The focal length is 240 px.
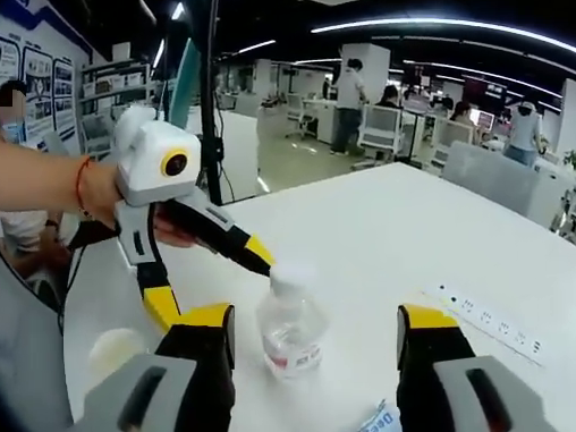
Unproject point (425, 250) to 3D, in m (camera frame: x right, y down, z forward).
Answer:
(0.279, 0.074, 0.429)

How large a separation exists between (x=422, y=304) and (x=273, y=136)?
14.902 feet

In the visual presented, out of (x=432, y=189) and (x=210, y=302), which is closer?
(x=210, y=302)

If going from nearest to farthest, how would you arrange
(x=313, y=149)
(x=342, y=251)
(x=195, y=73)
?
(x=342, y=251) < (x=195, y=73) < (x=313, y=149)

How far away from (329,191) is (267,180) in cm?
205.5

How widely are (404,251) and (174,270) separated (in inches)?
16.94

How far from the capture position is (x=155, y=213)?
0.22 metres

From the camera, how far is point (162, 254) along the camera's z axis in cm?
41.2

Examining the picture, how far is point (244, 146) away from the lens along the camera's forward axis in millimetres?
1983

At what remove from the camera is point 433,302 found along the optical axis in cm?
31.2

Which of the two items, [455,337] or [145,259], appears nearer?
[455,337]

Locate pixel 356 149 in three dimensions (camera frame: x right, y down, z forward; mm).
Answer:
(1039, -1019, 3448)

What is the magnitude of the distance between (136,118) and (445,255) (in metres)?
0.53

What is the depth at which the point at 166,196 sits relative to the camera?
0.20m

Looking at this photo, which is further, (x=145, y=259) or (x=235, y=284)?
(x=235, y=284)

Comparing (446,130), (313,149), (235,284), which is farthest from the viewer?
(313,149)

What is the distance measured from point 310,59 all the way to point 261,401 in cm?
602.2

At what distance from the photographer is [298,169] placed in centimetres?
299.2

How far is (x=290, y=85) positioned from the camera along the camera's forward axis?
16.217 feet

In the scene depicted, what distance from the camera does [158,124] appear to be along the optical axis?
0.17 metres

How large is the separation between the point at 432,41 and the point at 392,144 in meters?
3.70

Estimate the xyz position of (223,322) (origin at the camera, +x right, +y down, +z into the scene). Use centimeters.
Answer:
(-2.8, 4.5, 9.2)

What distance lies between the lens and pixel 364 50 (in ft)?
13.67
